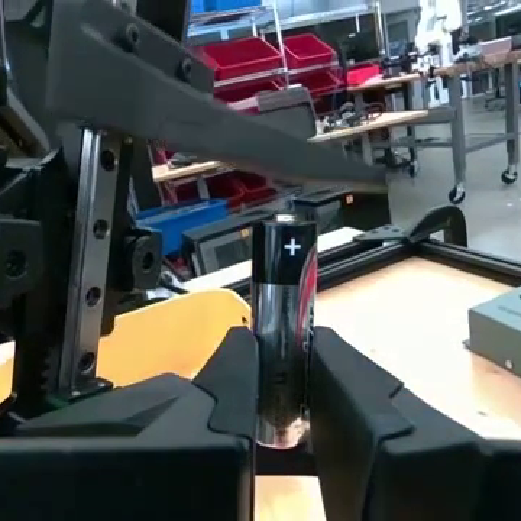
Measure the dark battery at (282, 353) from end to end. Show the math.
Real size: about 4.9 cm
Endpoints: (280, 448), (286, 215)
Apparent size = sqrt((286 - 280)^2 + (448 - 215)^2) = 233 px
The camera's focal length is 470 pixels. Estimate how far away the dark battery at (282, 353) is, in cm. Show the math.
Depth = focal length * real size / apparent size = 470 * 4.9 / 233 = 9.9 cm
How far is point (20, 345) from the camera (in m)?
0.127
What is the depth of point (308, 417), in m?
0.099
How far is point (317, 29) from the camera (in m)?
4.422
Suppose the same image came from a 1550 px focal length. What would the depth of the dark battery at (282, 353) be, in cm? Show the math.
Depth = focal length * real size / apparent size = 1550 * 4.9 / 233 = 32.6 cm
